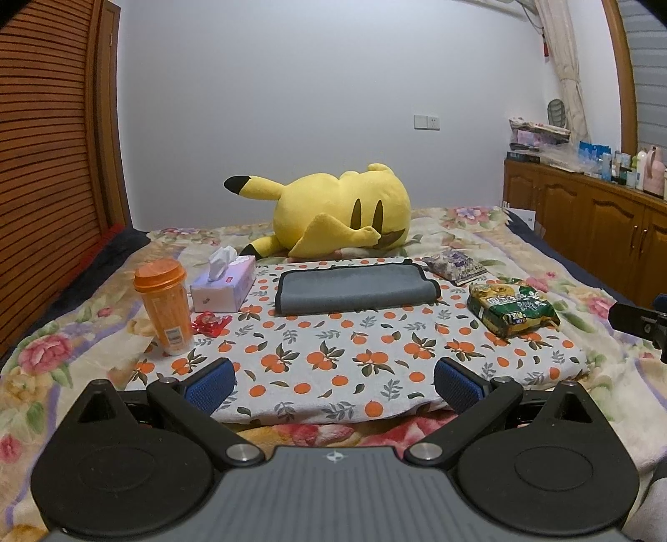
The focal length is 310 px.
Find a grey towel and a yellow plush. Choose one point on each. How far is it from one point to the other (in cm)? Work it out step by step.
Grey towel: at (354, 288), depth ≈ 59.6 cm
Yellow plush: at (333, 221), depth ≈ 74.3 cm
Offset in the image plane ≈ 16.7 cm
Depth offset = 74.3 - 59.6 = 14.7 cm
Straight-line distance = √(offset in the image plane² + depth offset²) = √(16.7² + 14.7²) = 22.2 cm
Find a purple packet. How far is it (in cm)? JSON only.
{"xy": [454, 267], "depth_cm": 65.1}
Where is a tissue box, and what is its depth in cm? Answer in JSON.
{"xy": [224, 284], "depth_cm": 53.8}
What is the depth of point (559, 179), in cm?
130.6
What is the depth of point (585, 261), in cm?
119.7
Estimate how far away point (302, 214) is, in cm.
79.2
